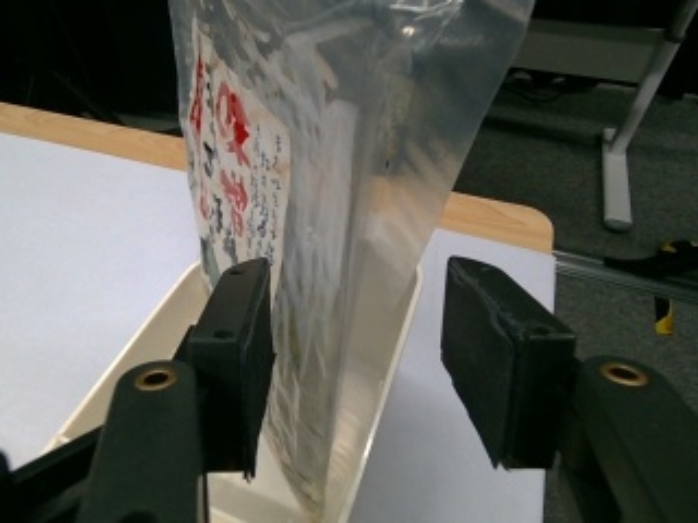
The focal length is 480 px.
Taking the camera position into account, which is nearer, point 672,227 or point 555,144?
point 672,227

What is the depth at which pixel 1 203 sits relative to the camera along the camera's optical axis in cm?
40.6

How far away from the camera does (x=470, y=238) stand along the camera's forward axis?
0.396 m

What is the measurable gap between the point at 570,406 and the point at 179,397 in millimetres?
56

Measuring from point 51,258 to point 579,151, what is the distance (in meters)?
1.702

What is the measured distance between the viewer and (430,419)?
28.7 centimetres

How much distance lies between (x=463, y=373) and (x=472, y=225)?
350mm

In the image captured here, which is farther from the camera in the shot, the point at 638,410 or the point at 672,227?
the point at 672,227

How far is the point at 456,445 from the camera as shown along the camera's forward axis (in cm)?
27.7

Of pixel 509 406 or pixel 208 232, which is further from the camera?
pixel 208 232

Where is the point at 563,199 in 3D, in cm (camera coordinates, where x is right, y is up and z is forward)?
(65.4, 19.0, 149.1)

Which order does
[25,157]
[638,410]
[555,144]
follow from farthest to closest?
[555,144] > [25,157] > [638,410]

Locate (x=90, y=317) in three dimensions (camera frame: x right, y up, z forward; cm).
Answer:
(-18.5, -4.0, 32.7)

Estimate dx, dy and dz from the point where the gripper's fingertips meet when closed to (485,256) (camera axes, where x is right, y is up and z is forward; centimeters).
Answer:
(10.6, 1.1, 27.1)

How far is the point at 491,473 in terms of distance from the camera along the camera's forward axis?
266 mm

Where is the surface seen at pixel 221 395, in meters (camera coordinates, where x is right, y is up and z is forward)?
(-0.019, -0.020, 0.071)

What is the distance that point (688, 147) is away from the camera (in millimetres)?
1712

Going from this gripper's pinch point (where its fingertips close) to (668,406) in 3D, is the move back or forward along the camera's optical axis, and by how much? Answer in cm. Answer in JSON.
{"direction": "back", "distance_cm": 5.1}

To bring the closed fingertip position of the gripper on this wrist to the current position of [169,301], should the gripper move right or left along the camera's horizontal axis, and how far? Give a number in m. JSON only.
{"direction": "left", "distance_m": 0.109}

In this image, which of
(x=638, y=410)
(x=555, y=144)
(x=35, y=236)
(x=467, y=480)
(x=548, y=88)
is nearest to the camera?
(x=638, y=410)

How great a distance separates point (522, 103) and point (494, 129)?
0.243m

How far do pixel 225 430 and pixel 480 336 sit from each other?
0.150 ft

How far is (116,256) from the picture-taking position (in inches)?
14.49

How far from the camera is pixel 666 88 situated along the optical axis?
5.772ft

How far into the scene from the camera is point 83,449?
0.205 ft

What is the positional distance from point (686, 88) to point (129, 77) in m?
1.927

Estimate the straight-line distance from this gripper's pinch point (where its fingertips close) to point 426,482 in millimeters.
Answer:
192
